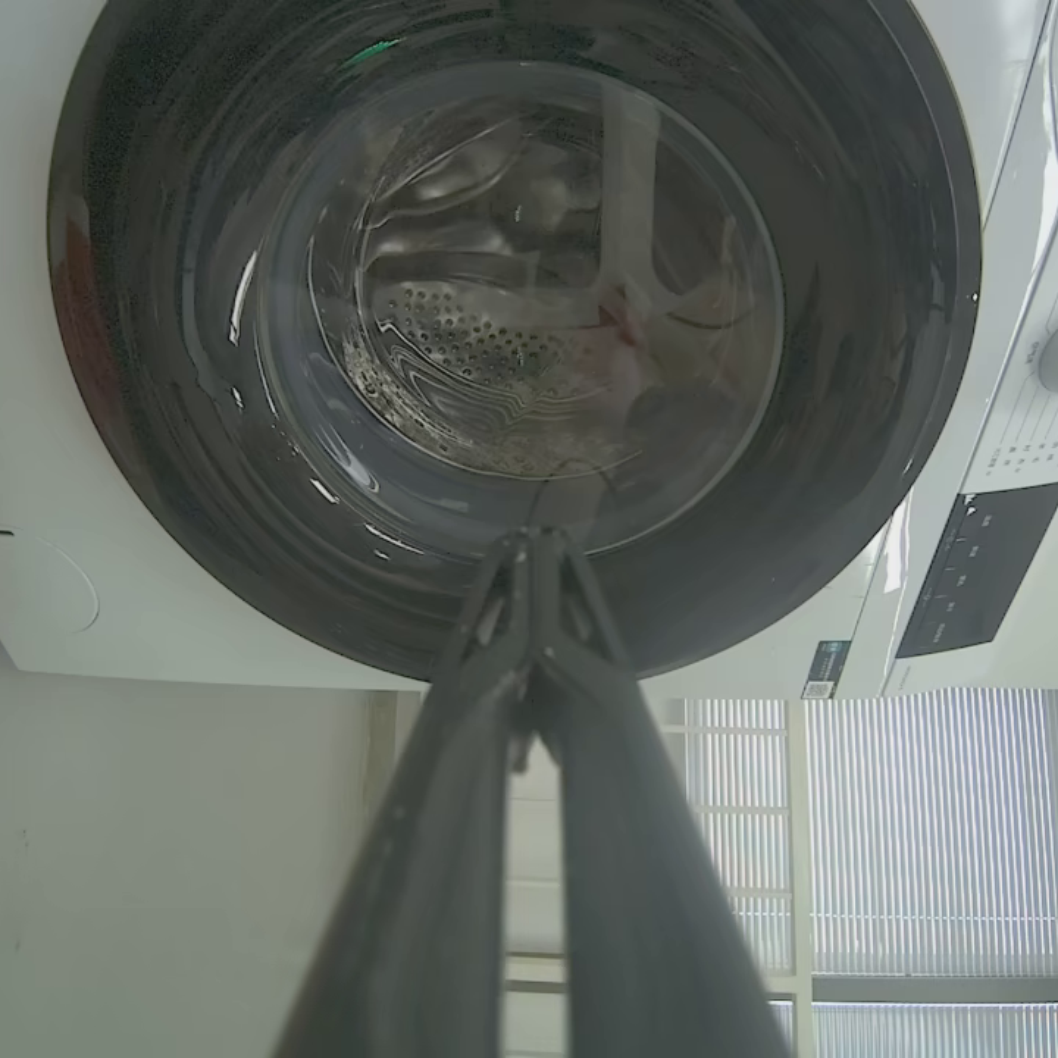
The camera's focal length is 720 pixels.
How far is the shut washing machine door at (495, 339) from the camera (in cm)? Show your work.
Physical size: about 49.8 cm
Endpoints: (63, 339), (970, 339)
Size in pixels = 970 - 63 = 907 px
Distance = focal length * physical size / size in pixels = 720 * 49.8 / 907 = 39.5 cm
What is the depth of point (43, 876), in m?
0.701
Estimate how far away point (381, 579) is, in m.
0.498
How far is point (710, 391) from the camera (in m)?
0.459
